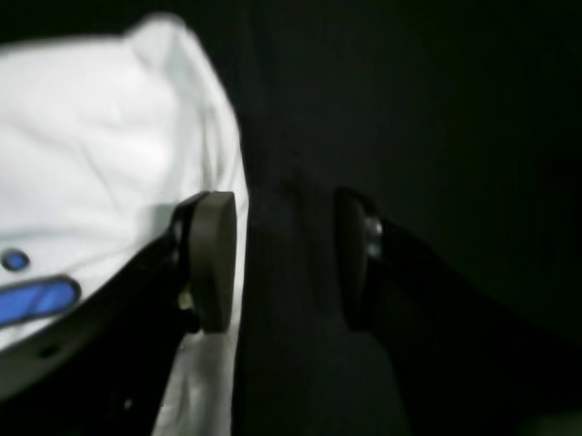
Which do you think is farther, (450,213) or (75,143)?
(450,213)

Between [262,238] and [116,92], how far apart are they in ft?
0.36

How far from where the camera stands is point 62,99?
0.16 metres

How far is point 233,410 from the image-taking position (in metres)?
0.17

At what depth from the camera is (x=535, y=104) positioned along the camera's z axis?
0.26 metres

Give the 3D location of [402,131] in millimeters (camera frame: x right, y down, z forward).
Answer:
(76, -59, 228)

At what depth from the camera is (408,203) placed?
0.711ft

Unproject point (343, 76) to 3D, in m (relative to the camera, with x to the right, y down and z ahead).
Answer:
(0.035, -0.095, 0.224)

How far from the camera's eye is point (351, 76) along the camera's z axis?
22.6 cm

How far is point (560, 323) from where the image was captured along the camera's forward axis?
226 millimetres

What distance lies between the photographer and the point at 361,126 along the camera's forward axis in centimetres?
22.0

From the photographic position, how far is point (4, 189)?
0.15 meters

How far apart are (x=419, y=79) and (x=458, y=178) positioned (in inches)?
3.02

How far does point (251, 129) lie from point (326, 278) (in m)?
0.10

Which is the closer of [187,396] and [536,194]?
[187,396]

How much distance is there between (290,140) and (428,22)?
0.512ft

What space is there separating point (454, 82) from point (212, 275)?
9.64 inches

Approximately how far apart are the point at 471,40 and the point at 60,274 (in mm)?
317

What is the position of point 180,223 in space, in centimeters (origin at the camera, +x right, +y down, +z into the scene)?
(-2.9, 0.2, 8.6)

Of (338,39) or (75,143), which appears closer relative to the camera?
(75,143)

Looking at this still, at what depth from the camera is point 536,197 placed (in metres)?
0.24
